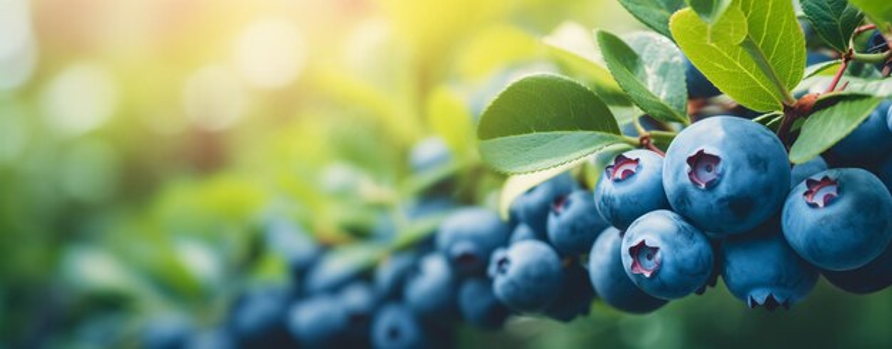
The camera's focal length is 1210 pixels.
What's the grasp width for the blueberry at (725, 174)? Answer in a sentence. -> The blueberry at (725, 174) has a width of 1.6 cm.
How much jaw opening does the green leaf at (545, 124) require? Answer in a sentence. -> The physical width of the green leaf at (545, 124) comes out to 1.3 cm.
